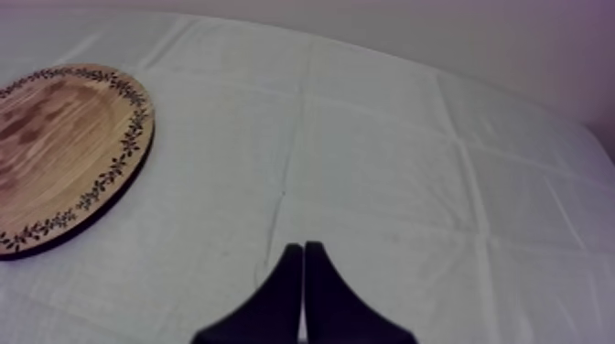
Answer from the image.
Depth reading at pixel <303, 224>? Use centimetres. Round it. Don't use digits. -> Thirty-two centimetres.
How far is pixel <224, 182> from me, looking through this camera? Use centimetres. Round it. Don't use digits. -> Thirty-three centimetres.
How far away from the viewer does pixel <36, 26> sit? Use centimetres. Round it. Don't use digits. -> Forty-seven centimetres.
